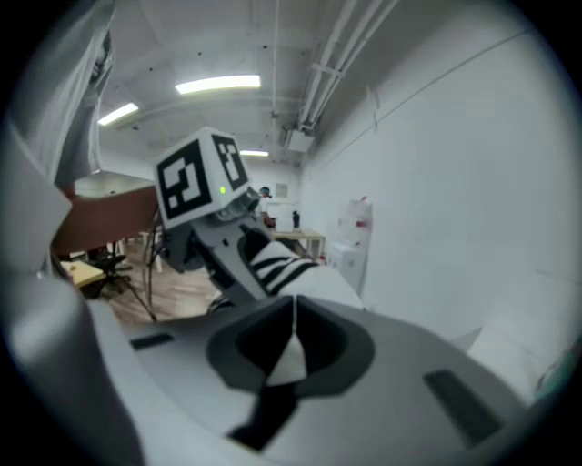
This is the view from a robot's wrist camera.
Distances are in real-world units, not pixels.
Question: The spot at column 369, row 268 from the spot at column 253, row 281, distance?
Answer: 1.37 m.

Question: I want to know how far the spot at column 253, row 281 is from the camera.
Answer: 0.12 m.

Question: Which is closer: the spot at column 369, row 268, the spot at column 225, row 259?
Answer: The spot at column 225, row 259.

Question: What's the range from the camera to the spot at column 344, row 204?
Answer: 1.31 m.

